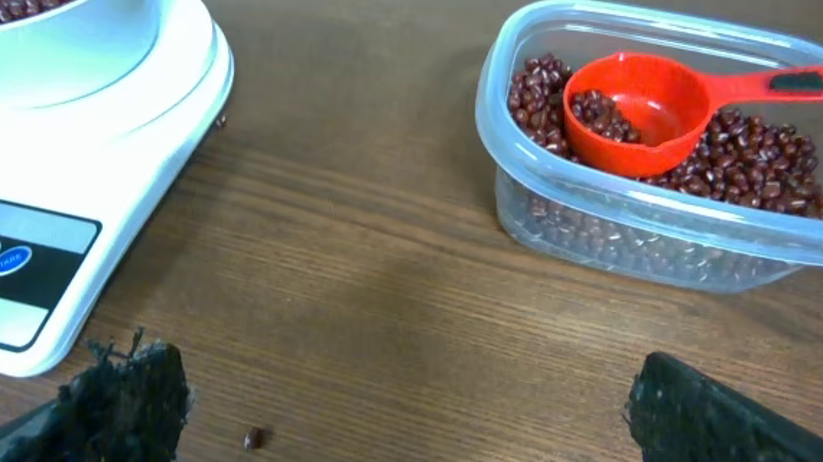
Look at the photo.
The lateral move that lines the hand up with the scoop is 4 inches to the right.
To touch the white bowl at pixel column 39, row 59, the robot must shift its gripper 6 inches to the left, 2 inches up and 5 inches forward.
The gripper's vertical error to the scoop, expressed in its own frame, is 1 inch up.
